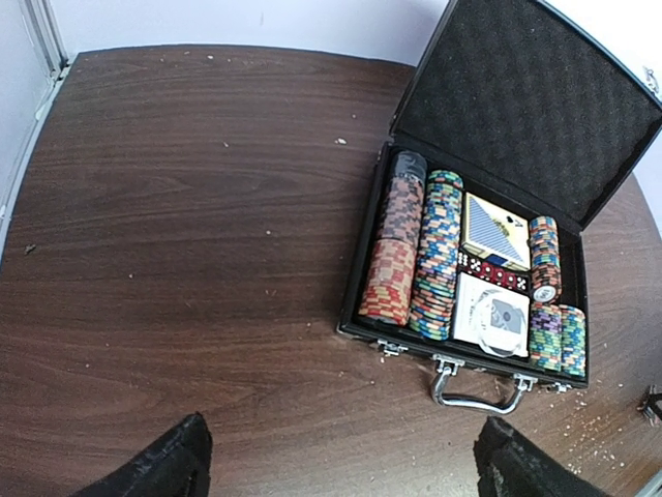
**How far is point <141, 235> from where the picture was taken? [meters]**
The scene depth at point <141, 235> is 0.277m.

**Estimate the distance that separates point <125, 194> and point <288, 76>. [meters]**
From point <125, 194> to point <288, 76> it is 0.246m.

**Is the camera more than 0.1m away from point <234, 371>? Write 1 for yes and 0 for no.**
1

